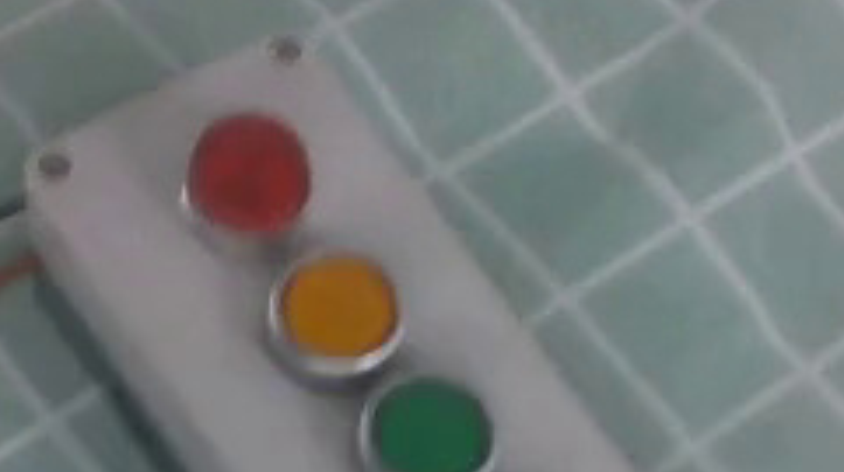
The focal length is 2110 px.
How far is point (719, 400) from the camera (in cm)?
51.2
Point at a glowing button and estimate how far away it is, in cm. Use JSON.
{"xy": [337, 319], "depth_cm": 42.7}
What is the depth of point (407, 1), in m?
0.542
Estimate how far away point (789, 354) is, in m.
0.518
